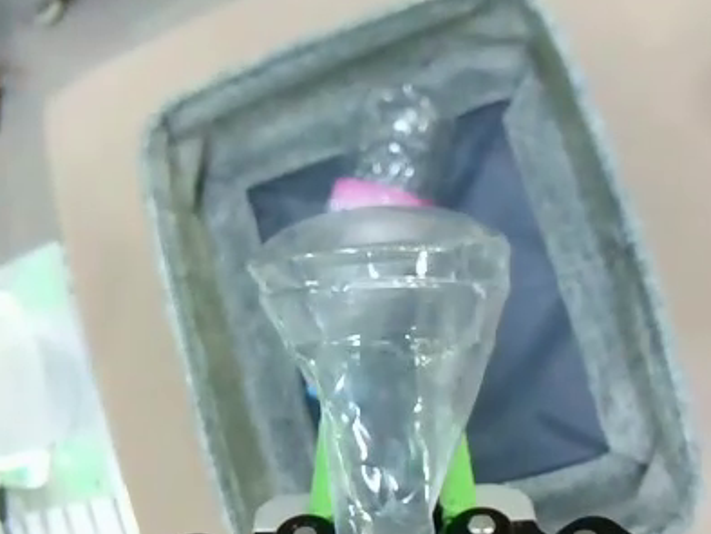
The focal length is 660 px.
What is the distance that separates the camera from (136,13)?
58.62 inches

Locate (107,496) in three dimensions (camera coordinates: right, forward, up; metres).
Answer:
(-0.222, 0.538, -0.204)

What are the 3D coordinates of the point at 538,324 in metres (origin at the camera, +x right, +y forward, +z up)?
(0.100, 0.351, -0.031)

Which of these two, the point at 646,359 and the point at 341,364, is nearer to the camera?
the point at 341,364

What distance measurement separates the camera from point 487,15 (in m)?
0.331

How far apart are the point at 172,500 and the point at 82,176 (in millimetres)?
229

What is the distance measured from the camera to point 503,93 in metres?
0.366

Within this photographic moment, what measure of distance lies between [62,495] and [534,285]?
0.461 metres

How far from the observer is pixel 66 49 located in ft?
4.985

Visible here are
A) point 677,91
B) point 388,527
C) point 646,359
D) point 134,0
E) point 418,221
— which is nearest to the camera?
point 388,527

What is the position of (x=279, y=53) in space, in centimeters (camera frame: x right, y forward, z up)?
(-3.8, 32.2, 10.8)

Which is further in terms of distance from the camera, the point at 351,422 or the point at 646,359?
the point at 646,359

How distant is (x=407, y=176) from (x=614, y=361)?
5.84 inches

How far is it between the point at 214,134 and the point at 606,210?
226 mm

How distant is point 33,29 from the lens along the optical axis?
155.7 cm

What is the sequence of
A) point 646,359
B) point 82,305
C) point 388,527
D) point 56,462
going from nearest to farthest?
1. point 388,527
2. point 646,359
3. point 82,305
4. point 56,462

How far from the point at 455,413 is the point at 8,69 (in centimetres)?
180.8

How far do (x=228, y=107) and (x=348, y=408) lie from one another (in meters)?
0.274

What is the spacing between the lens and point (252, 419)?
372 millimetres

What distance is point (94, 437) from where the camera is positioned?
550 millimetres

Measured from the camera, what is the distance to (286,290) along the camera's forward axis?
0.425ft

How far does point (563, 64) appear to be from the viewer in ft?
0.964

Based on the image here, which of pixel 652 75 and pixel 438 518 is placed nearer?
pixel 438 518
